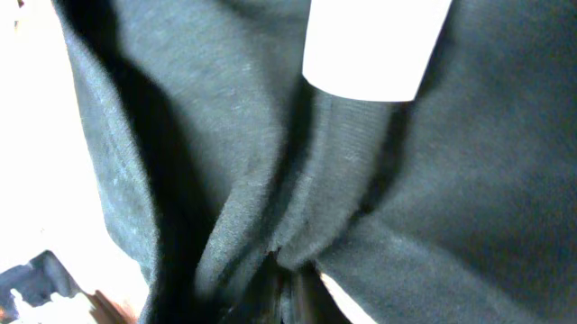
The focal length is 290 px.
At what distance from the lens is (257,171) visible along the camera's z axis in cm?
8.4

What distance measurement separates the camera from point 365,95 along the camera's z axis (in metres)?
0.071

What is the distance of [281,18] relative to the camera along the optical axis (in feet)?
0.269

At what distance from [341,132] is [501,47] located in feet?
0.134

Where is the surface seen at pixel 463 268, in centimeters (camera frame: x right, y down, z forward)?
(4.9, 3.0, 8.0)

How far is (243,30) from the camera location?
8.4 cm

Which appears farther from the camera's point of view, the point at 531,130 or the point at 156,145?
the point at 156,145

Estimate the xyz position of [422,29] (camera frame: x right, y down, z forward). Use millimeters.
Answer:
(30, -29, 63)

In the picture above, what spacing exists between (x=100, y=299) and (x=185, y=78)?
54.6 centimetres

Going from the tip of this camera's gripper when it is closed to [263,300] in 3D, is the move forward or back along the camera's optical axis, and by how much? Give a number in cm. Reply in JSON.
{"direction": "back", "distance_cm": 2.5}

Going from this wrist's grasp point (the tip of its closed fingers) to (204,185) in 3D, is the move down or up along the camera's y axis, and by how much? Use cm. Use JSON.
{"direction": "up", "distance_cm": 2.6}

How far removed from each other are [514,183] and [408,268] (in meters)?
0.036

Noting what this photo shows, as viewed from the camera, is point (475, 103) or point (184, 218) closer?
point (475, 103)

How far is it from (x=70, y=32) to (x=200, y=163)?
0.216 ft

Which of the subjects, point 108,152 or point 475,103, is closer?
point 475,103

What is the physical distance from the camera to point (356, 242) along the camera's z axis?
0.283 feet

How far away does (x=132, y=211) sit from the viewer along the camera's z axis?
105mm

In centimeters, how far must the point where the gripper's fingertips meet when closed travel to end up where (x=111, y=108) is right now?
7.8

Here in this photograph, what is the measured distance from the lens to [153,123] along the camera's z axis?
3.90 inches

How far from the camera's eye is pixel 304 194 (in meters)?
0.084

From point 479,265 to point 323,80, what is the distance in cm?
6.6

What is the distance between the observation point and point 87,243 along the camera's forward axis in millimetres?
449

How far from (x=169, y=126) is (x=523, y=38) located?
9.9 cm

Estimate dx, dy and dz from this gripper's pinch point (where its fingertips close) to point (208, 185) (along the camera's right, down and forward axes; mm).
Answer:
(-26, -27, 3)

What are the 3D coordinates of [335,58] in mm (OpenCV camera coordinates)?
(12, -24, 69)
